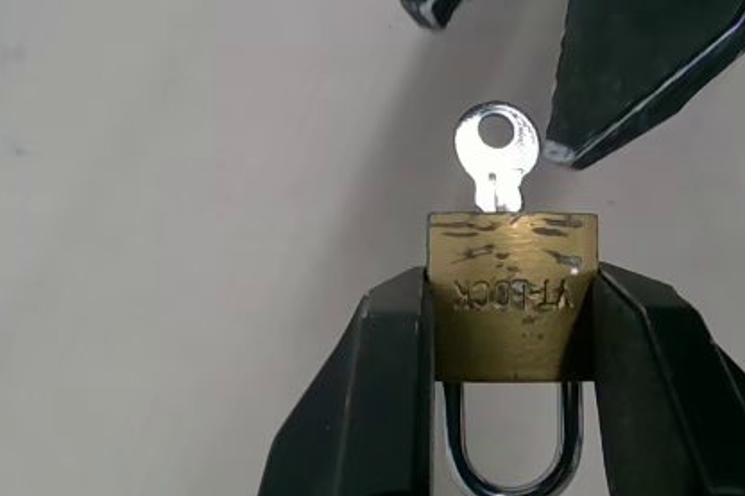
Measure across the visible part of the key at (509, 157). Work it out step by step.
Real size ≈ 1.1 cm
Endpoints: (459, 157), (538, 157)
Size in the image = 538 − 459 = 79 px
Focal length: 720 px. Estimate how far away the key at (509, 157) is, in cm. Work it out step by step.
Depth = focal length × real size / size in the image = 720 × 1.1 / 79 = 10.0 cm
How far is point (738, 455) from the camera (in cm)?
6.3
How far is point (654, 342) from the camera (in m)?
0.074
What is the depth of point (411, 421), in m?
0.066
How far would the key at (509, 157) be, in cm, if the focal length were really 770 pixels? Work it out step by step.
Depth = focal length × real size / size in the image = 770 × 1.1 / 79 = 10.7 cm
